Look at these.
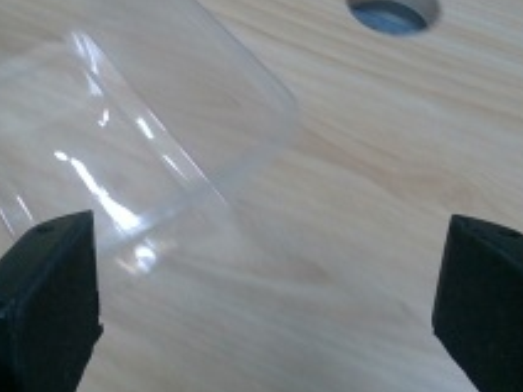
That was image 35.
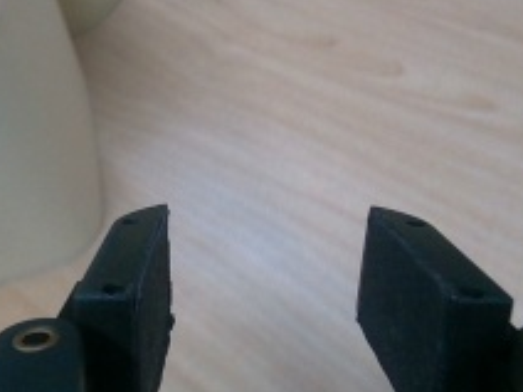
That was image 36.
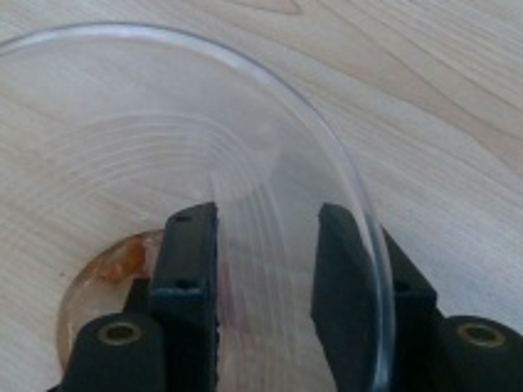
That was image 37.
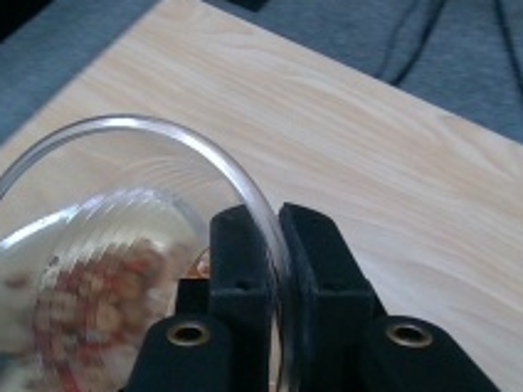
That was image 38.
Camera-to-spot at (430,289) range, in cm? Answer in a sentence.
It's 37 cm away.
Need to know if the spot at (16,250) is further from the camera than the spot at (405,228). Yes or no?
no
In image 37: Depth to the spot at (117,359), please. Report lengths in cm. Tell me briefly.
About 7 cm from the camera.
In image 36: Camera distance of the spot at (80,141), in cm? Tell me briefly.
About 23 cm from the camera.
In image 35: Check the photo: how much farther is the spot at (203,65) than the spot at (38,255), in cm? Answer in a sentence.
It's 18 cm farther away.
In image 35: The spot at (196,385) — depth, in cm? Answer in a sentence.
It's 18 cm away.
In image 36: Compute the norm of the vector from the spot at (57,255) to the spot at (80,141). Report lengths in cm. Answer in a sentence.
They're about 5 cm apart.
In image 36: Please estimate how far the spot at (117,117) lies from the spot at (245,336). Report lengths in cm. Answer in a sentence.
I'd say 14 cm.
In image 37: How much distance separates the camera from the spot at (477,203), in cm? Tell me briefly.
Somewhere near 17 cm.
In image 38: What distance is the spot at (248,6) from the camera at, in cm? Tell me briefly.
Roughly 144 cm.
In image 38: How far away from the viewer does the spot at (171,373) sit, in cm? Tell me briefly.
Estimated at 6 cm.
